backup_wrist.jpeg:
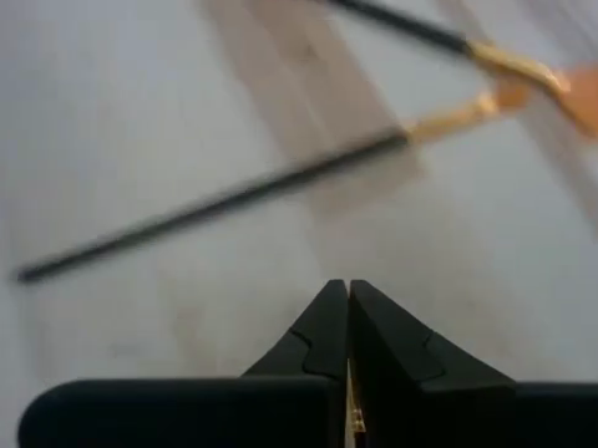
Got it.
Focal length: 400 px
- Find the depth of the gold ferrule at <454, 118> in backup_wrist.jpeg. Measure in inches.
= 5.1
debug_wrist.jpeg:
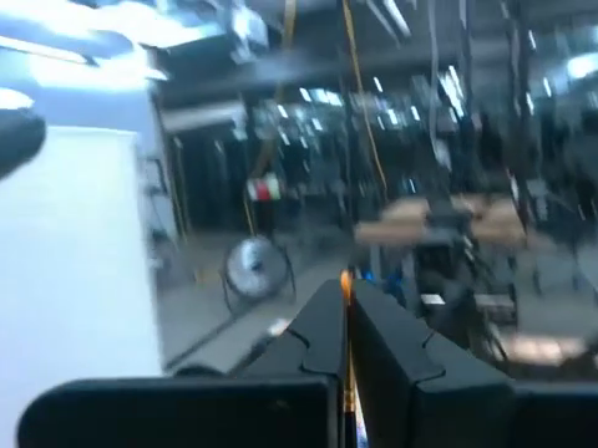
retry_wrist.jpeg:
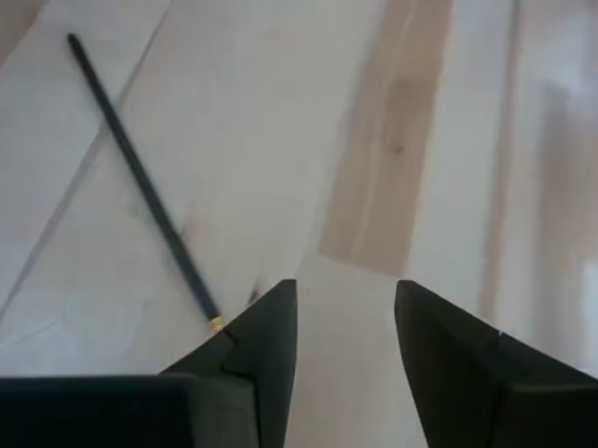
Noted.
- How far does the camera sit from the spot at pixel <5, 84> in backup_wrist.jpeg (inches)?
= 6.3
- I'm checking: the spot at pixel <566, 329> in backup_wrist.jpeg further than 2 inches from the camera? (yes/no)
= Yes
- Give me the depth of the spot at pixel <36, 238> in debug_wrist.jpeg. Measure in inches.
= 9.2
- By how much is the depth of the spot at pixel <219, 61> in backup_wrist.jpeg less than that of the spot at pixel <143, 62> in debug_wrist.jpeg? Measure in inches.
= 151.0
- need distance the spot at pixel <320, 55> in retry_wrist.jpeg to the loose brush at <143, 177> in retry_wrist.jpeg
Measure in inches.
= 4.0
